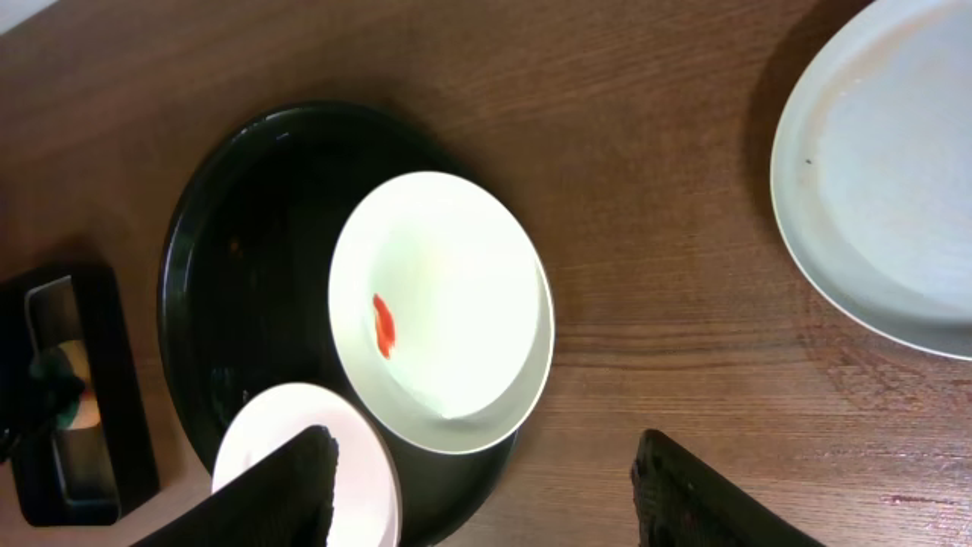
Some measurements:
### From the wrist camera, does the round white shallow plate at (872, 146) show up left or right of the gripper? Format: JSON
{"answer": "right"}

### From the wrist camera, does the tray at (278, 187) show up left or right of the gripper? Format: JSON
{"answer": "left"}

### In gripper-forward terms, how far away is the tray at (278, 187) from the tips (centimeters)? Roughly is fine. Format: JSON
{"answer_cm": 34}

